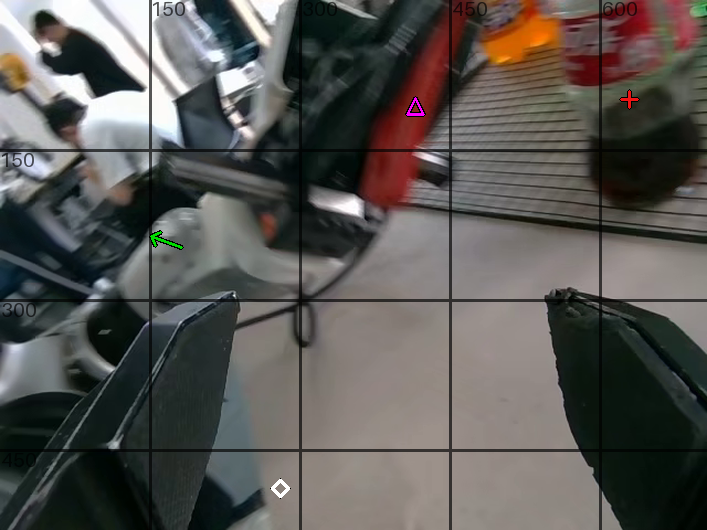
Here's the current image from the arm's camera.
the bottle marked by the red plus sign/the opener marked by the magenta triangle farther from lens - The bottle.
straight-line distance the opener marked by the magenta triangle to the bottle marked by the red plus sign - 5.6in.
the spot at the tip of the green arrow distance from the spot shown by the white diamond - 6.3in.
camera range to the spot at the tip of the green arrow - 10.1in.
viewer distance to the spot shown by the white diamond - 9.4in.
